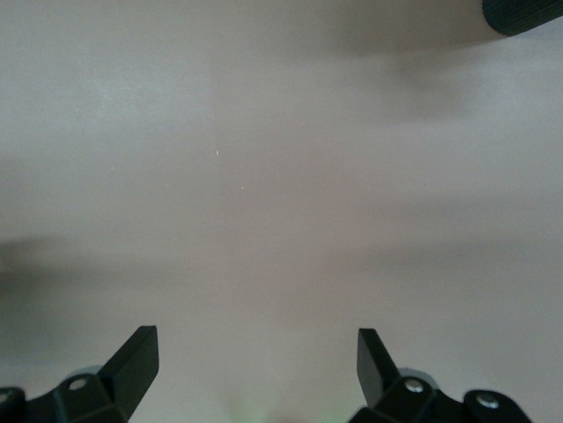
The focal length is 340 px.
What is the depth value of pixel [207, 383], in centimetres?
The depth is 64.0 cm.
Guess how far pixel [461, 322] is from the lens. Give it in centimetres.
Roughly 60.4 cm from the viewpoint.
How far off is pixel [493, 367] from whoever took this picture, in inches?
I'd say 24.6 in.
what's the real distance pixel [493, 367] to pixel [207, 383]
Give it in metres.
Around 0.534 m.
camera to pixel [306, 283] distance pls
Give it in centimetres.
It's roughly 59.0 cm from the lens.
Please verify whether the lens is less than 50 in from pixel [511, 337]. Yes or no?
yes
